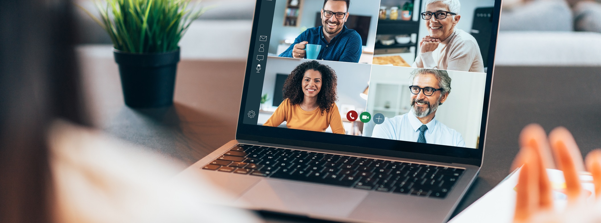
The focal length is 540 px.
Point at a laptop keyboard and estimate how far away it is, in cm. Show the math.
Position in the image: (339, 171)
Edges: (206, 165), (455, 181)
Size in pixels = sqrt((455 - 206)^2 + (181 - 165)^2) = 250 px
Real size ≈ 26.3 cm
Depth = focal length * real size / size in pixels = 540 * 26.3 / 250 = 56.8 cm
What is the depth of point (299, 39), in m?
0.68
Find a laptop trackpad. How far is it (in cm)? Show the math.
Position in the image: (303, 198)
Edges: (243, 195), (362, 199)
Size in pixels = sqrt((362 - 243)^2 + (199 - 195)^2) = 119 px
Real size ≈ 11.2 cm
Depth = focal length * real size / size in pixels = 540 * 11.2 / 119 = 50.8 cm
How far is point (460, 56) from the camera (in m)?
0.63
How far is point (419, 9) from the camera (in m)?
0.66
